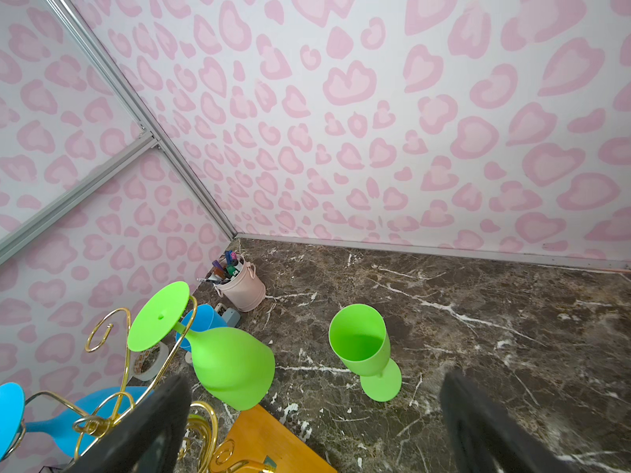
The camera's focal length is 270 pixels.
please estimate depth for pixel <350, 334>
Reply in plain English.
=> Its depth is about 423 millimeters.
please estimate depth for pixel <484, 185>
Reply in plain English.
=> Its depth is about 495 millimeters.
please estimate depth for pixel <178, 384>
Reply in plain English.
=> Its depth is about 88 millimeters.
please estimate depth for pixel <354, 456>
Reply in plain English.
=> Its depth is about 420 millimeters.
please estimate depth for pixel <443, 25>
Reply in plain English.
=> Its depth is about 369 millimeters.
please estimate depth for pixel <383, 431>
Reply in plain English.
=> Its depth is about 428 millimeters.
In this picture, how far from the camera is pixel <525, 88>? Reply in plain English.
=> It's roughly 378 millimeters from the lens.
